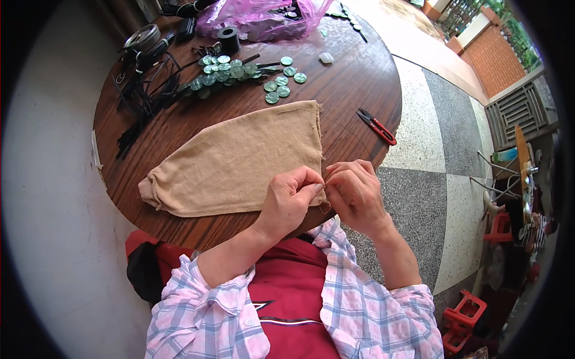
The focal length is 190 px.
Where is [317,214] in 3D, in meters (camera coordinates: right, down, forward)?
(0.057, 0.065, 0.303)

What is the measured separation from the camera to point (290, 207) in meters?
0.220

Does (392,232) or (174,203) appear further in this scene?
(174,203)

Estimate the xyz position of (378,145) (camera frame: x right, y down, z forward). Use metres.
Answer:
(0.189, -0.060, 0.329)

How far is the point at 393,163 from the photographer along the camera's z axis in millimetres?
1058

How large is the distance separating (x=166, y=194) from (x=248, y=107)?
8.62 inches

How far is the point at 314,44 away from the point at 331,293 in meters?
0.504

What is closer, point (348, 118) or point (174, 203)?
point (174, 203)

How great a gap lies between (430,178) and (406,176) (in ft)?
0.894

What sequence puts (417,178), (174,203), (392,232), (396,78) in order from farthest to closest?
1. (417,178)
2. (396,78)
3. (174,203)
4. (392,232)

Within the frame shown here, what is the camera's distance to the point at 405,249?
245 mm

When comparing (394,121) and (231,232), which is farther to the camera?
(394,121)

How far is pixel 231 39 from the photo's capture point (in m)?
0.308

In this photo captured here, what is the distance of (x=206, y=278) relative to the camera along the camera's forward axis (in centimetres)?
23.0

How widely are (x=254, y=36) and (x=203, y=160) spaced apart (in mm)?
311

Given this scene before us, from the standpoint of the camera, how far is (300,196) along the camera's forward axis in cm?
23.1

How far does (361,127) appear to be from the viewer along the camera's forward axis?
1.073 ft

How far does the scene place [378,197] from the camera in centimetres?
22.1

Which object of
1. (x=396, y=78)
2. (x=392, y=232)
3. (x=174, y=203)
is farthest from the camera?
(x=396, y=78)

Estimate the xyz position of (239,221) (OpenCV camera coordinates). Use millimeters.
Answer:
(-73, 76, 297)

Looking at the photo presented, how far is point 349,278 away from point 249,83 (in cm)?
39.3

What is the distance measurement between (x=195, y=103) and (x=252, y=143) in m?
0.152

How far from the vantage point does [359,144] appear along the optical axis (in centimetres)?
32.2
